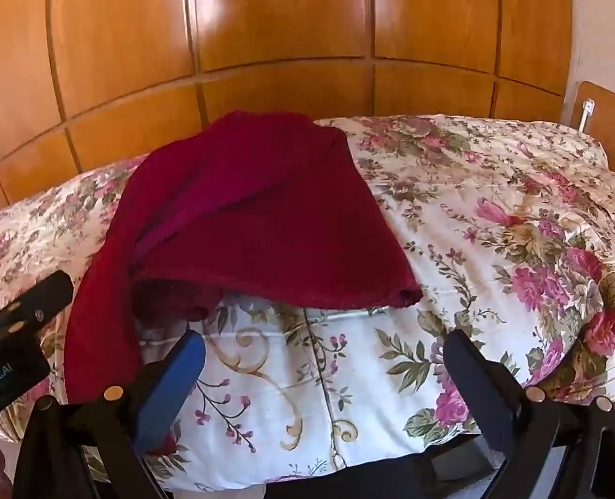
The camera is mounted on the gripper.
What's the camera depth reading for the point at 492,298? Answer in cm. Reply in plain English. About 21.6 cm from the camera.
What's the camera depth reading for the point at 369,17? Answer in cm. Reply in plain English. About 46.7 cm from the camera.
What's the camera depth reading for the point at 512,104? Answer in cm. Reply in plain English. About 62.8 cm from the camera.
